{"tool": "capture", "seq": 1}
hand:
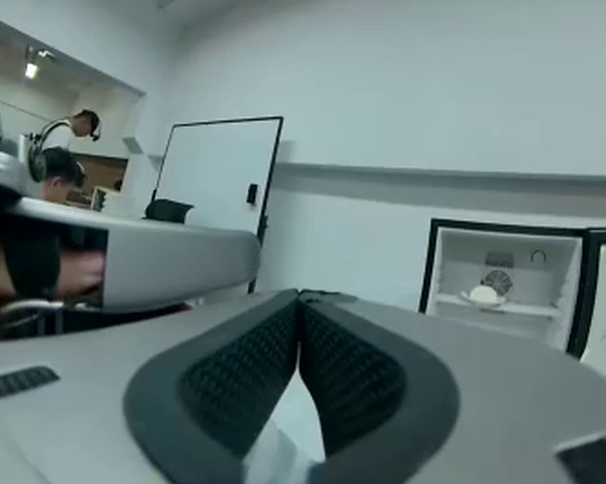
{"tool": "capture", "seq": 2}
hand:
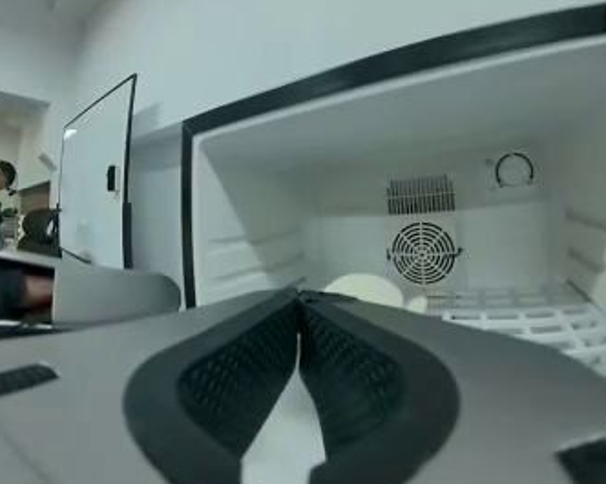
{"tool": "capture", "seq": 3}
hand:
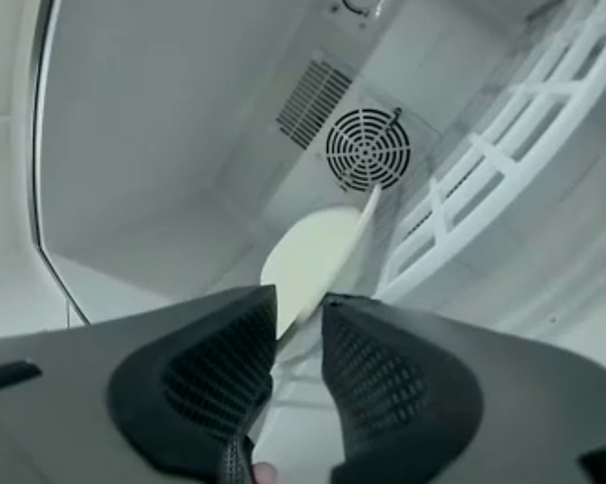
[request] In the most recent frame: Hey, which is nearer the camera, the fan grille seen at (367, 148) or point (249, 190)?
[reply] fan grille seen at (367, 148)
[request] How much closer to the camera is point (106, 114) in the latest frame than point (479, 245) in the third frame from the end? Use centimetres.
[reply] 69.6
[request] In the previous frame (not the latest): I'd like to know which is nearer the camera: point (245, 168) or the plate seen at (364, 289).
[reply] plate seen at (364, 289)
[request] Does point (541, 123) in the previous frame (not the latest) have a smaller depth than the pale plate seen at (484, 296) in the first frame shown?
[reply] yep
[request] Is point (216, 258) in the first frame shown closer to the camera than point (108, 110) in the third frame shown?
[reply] yep
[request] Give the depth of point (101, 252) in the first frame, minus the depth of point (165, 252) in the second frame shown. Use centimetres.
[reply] -133.1
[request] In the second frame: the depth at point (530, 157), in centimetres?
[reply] 26.3
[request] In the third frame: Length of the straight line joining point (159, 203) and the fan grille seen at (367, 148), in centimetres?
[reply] 22.1
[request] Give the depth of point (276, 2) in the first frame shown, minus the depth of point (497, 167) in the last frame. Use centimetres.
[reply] 162.9
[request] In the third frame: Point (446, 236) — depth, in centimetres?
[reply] 9.5
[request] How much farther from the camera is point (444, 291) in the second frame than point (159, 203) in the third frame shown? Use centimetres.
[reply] 6.8
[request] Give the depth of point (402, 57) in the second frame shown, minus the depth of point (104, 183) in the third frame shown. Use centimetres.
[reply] -4.8
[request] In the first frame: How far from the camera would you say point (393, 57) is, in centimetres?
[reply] 122.4
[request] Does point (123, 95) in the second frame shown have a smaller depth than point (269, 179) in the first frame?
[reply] yep
